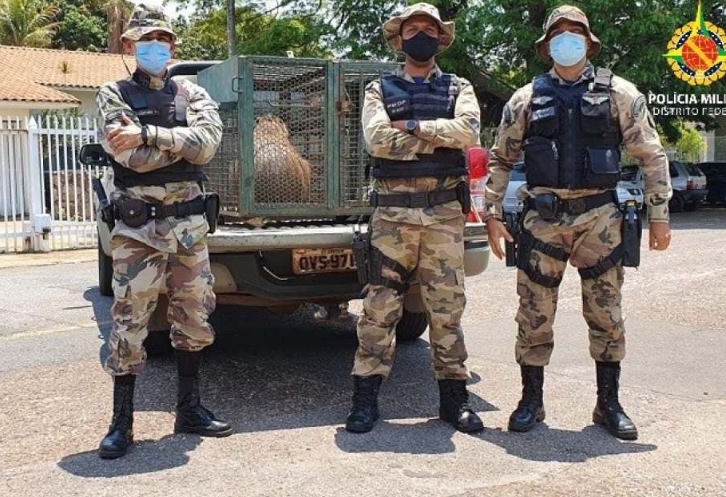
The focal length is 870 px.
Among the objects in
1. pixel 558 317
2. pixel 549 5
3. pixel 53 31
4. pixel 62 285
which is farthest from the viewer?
pixel 53 31

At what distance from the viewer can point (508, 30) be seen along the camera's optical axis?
18.1 m

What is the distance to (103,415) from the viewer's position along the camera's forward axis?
4427 mm

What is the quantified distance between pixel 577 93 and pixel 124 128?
2077 mm

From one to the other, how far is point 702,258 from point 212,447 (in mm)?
8733

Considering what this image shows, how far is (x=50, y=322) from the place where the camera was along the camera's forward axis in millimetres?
6980

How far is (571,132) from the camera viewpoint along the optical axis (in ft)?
13.4

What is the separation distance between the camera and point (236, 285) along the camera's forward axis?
4.71 metres

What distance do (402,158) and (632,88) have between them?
3.74ft

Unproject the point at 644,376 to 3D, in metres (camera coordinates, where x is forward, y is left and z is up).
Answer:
(5.19, -1.68, -0.77)

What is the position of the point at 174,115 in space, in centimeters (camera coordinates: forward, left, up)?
(398, 86, 61)

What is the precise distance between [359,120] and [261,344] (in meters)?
1.89

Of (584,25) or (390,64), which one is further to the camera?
(390,64)

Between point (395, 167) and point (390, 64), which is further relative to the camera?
point (390, 64)

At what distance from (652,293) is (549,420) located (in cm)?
427

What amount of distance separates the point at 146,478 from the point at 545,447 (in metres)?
1.74

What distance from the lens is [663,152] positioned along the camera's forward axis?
409 centimetres

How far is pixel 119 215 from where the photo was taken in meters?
3.89

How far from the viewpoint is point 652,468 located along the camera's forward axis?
3.63 meters

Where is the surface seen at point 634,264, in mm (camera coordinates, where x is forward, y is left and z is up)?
(4114, -1286, -76)

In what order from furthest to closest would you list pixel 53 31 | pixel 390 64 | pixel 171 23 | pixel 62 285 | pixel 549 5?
1. pixel 53 31
2. pixel 549 5
3. pixel 62 285
4. pixel 390 64
5. pixel 171 23

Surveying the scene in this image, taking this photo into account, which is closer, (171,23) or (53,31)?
(171,23)

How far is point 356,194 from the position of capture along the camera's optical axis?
504 cm
